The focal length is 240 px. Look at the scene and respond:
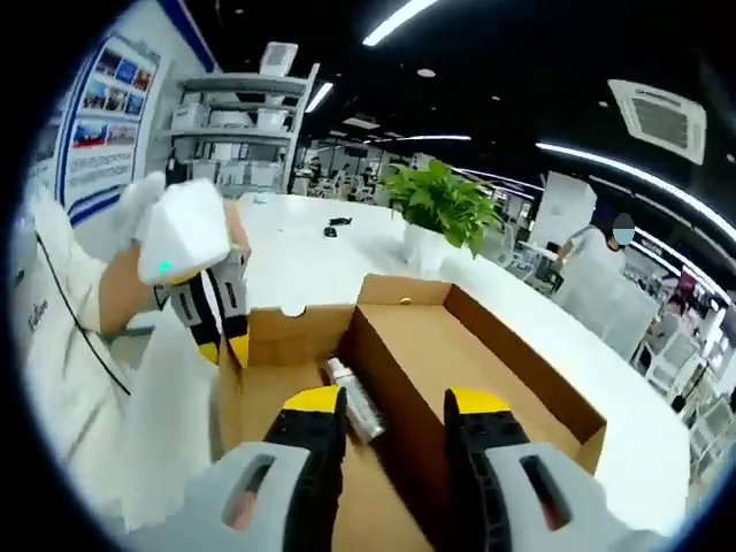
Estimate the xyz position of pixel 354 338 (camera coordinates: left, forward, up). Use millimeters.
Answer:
(39, 280, -69)

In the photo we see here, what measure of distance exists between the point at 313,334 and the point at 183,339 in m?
0.220

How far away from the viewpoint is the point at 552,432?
0.504ft

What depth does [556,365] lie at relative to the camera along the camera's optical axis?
398mm

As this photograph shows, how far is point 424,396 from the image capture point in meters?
0.181

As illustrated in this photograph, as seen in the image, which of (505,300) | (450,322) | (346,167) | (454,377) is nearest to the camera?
(454,377)

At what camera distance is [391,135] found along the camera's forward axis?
4829 millimetres

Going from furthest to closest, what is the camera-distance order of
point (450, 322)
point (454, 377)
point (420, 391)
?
1. point (450, 322)
2. point (454, 377)
3. point (420, 391)

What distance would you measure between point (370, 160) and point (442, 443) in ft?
18.935

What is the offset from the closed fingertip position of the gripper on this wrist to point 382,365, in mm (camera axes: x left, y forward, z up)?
(16, 105, -29)

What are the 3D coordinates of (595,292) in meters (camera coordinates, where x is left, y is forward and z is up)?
(-0.812, 0.688, -0.048)

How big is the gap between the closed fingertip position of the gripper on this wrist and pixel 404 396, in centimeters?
8.7

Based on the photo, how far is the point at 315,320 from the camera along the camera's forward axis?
0.256 metres

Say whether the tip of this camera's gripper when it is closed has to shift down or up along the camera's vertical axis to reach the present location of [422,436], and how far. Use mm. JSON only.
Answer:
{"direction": "down", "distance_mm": 78}

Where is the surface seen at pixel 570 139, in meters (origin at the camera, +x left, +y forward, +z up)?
(-2.727, 2.351, 2.093)

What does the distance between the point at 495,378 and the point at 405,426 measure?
4.10 inches

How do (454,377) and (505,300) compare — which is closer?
(454,377)

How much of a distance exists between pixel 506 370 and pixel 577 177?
5.231 m

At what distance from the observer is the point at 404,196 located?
2.033 ft

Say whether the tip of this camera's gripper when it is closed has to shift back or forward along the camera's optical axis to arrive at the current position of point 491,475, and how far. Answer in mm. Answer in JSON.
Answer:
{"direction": "back", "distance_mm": 84}

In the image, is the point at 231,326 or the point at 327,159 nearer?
the point at 231,326

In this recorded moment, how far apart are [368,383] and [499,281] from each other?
2.485 feet

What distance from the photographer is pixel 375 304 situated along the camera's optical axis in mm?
297

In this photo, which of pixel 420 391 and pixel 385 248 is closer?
pixel 420 391

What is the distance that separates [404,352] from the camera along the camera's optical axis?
0.229 m

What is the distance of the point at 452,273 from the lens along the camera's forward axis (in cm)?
80.9

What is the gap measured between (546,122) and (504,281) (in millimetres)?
3204
